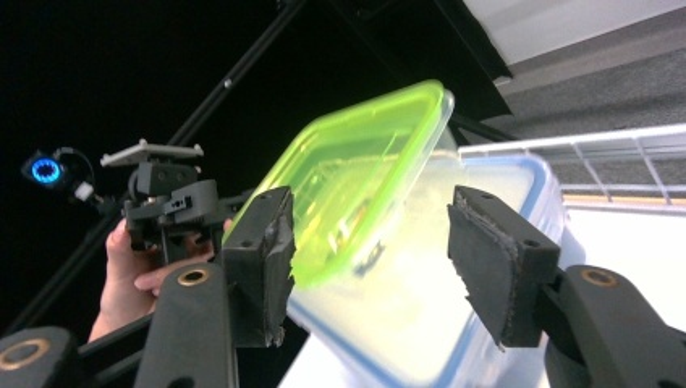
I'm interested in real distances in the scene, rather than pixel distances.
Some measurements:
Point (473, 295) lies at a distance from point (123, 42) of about 1.3 m.
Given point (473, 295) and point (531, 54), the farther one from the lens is point (531, 54).
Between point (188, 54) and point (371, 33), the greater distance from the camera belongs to point (371, 33).
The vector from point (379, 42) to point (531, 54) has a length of 0.7 m.
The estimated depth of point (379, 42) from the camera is 1.4 m.
